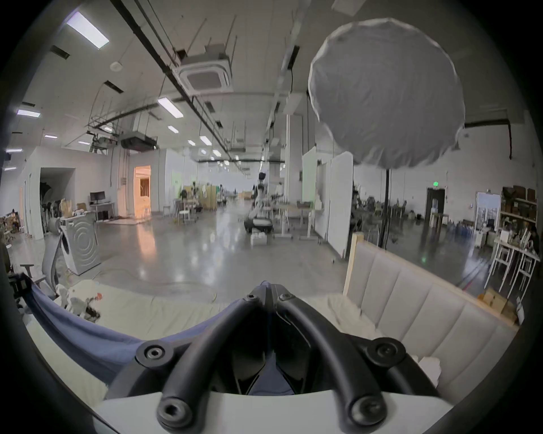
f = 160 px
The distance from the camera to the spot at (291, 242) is three hundred forty centimetres.
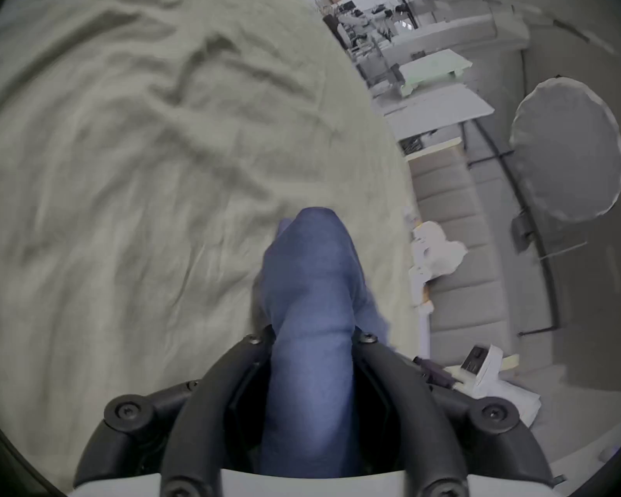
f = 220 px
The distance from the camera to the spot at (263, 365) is eight centimetres.
